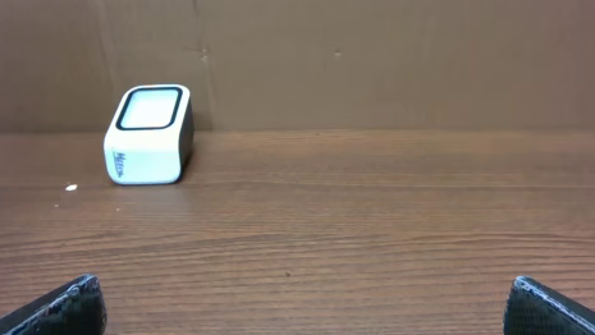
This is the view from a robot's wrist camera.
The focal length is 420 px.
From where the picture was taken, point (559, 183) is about 480 millimetres away.
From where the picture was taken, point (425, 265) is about 370 millimetres away.
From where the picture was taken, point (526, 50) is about 570 millimetres away.
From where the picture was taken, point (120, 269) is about 381 millimetres away.
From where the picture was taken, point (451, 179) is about 497 millimetres away.
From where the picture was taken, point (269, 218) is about 440 millimetres away.
